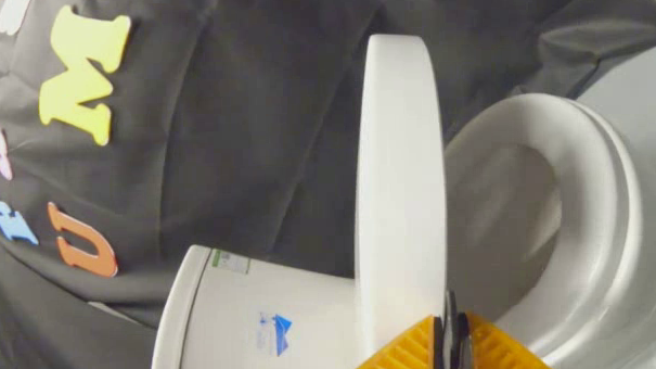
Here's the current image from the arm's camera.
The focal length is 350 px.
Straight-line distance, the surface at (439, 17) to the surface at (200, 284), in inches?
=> approximately 35.0 inches
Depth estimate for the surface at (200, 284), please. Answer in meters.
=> approximately 0.538 meters
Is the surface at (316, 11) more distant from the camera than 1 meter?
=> no
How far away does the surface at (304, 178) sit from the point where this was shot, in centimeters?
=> approximately 106.7 centimeters
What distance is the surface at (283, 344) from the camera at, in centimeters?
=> approximately 48.3 centimeters
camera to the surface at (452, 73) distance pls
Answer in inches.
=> approximately 35.3 inches
